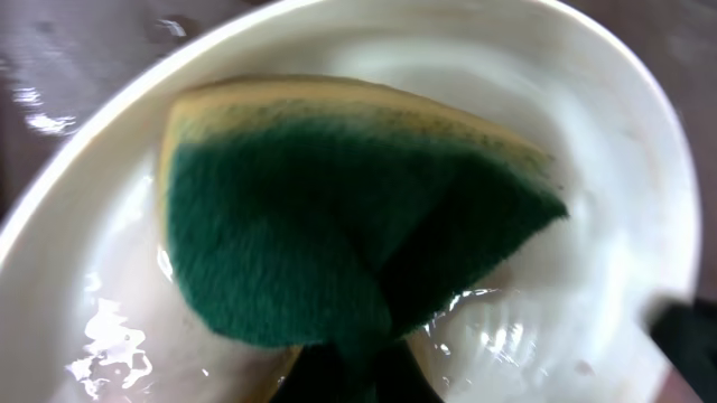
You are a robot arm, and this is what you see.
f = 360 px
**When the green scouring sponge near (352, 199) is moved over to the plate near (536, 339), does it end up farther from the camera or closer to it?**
Farther.

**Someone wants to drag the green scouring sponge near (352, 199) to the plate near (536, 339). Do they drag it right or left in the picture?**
Right.

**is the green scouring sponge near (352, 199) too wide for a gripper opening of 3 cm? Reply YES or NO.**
YES.

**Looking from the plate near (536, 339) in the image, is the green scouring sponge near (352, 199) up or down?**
Up.

